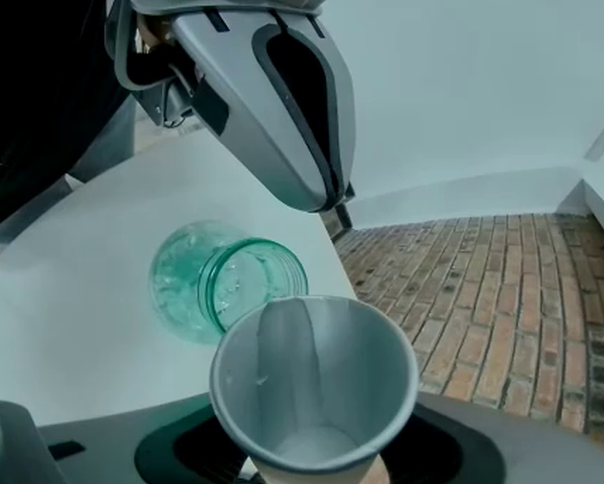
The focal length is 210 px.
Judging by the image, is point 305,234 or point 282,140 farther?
point 305,234

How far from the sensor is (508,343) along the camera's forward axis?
0.305 m

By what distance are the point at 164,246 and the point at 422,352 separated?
0.559 metres

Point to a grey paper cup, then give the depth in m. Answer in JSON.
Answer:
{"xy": [312, 391], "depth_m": 0.089}

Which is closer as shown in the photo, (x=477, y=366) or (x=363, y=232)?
(x=477, y=366)

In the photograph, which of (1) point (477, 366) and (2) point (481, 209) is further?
(2) point (481, 209)

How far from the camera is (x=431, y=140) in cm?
100.7

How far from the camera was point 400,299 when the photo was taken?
621 millimetres

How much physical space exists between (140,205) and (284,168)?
0.294 m

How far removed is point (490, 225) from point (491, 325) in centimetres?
59.0

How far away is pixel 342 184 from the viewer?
0.334ft

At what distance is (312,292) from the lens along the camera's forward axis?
432 millimetres

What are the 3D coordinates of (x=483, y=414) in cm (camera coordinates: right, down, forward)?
(5.2, 4.6, 3.6)

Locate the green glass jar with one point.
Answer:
[219, 284]

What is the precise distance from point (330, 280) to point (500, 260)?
1.918 ft

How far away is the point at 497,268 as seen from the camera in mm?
515

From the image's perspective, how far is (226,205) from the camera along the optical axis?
0.351m

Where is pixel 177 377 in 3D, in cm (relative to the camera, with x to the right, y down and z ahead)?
(-19.8, 20.0, 26.2)

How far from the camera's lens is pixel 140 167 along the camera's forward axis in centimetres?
27.9
